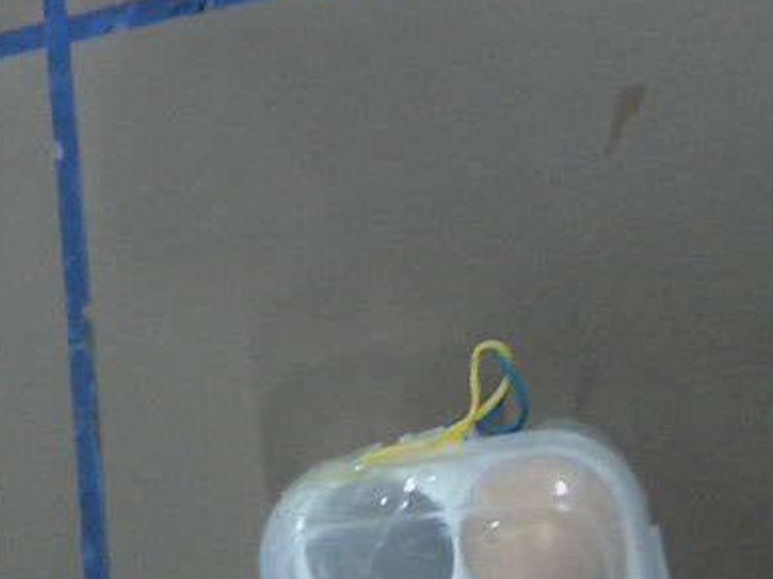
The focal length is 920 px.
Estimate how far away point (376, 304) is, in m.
0.304
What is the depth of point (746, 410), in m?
0.269
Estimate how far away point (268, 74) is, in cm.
32.4
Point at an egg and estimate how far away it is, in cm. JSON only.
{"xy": [542, 538], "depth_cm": 23.4}
